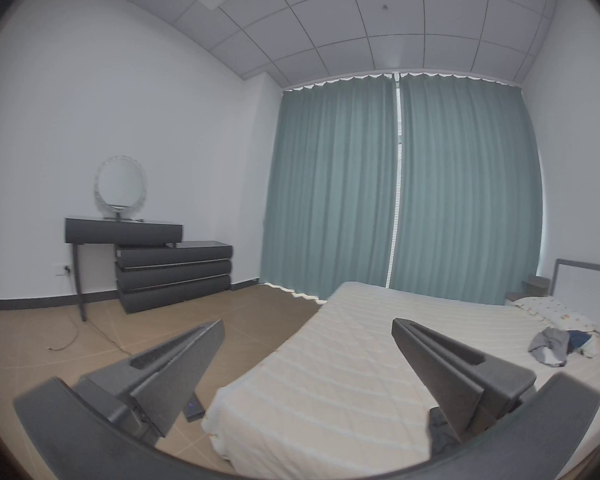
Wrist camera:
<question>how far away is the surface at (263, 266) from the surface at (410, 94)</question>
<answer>288.1 centimetres.</answer>
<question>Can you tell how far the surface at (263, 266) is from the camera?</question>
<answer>251.1 centimetres.</answer>
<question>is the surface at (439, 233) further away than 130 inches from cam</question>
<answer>No.</answer>
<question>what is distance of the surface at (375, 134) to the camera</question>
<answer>176.1 centimetres.</answer>
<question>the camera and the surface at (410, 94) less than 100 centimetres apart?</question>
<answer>No.</answer>
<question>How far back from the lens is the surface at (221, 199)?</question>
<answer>219.3 centimetres.</answer>
